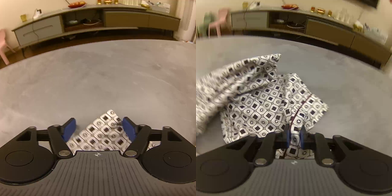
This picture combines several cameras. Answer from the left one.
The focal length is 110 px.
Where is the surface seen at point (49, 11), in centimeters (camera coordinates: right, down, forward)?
(-69.5, -122.7, 112.7)

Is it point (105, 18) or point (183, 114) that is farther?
point (105, 18)

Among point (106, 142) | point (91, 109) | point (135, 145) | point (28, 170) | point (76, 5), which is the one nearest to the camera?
point (28, 170)

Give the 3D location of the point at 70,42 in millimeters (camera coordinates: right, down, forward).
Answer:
(-368, -752, 1358)

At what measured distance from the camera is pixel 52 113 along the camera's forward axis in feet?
0.592

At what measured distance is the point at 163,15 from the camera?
1.080 m

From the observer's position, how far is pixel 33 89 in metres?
0.222

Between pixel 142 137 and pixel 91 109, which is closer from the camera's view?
pixel 142 137

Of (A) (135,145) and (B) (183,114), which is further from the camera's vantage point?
(B) (183,114)

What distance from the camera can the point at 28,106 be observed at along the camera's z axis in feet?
0.636

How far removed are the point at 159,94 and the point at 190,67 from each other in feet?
0.624

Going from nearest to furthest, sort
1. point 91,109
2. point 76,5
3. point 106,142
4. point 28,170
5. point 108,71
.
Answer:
point 28,170
point 106,142
point 91,109
point 108,71
point 76,5

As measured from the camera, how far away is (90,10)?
116.3cm

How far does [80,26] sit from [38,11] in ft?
2.132

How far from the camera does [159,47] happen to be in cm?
29.9

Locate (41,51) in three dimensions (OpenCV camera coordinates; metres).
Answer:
(-0.771, -0.623, 1.294)

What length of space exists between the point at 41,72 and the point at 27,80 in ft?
0.137

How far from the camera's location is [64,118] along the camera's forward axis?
6.78 inches

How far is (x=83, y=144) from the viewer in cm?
13.5

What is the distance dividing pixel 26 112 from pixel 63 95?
3.33 inches

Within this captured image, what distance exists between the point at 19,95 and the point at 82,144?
7.55 inches

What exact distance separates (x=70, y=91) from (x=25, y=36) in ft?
4.709

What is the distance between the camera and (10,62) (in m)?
1.250
